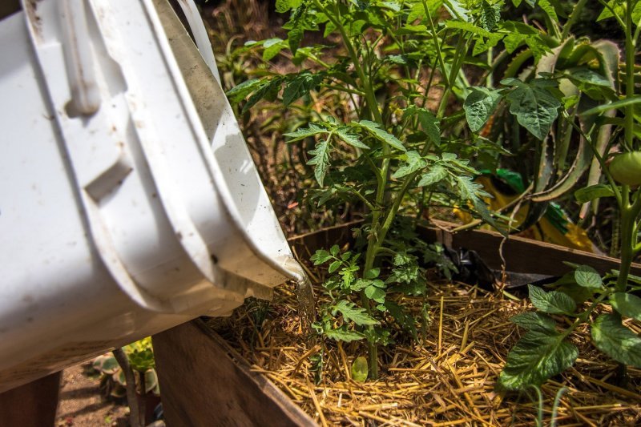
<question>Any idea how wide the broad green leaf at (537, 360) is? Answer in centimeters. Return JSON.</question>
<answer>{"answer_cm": 5.3}</answer>
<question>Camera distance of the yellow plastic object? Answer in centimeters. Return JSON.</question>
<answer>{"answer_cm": 112.5}</answer>
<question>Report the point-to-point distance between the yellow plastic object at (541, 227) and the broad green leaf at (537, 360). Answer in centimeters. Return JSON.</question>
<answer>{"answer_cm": 40.8}</answer>
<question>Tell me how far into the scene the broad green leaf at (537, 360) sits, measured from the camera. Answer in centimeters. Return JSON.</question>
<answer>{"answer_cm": 75.9}</answer>
